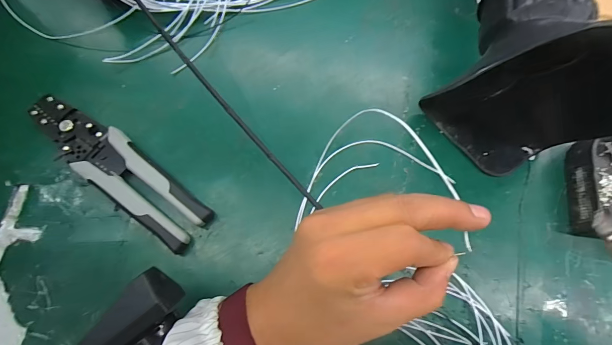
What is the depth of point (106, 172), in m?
0.297
